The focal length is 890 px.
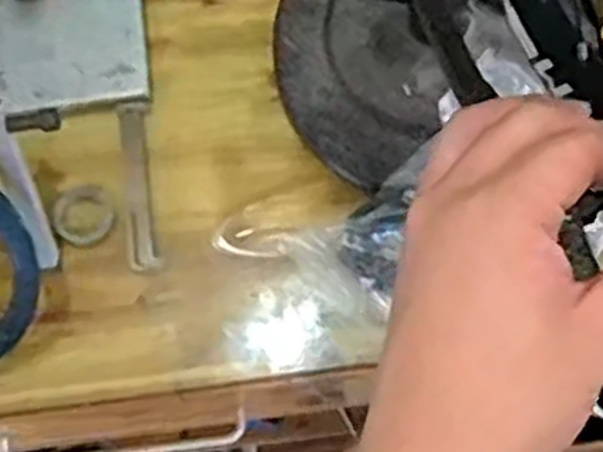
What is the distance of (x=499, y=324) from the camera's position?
10.17 inches

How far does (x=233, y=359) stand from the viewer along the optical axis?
66.0 cm

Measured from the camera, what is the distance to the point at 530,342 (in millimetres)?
255

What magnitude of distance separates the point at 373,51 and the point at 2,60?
11.57 inches

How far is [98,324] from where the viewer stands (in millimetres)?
664

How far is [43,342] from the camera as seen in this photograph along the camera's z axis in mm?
664

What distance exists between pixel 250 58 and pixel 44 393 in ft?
0.987

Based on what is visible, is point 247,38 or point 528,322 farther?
point 247,38

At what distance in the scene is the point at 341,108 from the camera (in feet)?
2.160

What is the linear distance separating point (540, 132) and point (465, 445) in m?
0.102

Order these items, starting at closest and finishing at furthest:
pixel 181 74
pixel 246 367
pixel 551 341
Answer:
pixel 551 341
pixel 246 367
pixel 181 74

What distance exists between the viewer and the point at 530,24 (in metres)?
0.419

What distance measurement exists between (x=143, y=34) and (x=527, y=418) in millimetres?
539

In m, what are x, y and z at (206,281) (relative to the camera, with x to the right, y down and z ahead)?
(-0.069, 0.041, 0.664)

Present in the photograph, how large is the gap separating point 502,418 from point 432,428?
0.021 m

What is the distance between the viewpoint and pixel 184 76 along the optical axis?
2.385 feet

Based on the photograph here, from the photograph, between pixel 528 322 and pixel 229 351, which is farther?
pixel 229 351

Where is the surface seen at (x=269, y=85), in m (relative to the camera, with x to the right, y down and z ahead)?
(-0.026, -0.112, 0.712)

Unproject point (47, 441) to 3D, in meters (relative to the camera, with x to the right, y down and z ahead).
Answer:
(-0.234, 0.199, 0.843)

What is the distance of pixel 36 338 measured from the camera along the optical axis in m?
0.663

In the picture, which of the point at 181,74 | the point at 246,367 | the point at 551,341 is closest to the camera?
the point at 551,341

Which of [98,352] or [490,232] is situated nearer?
[490,232]
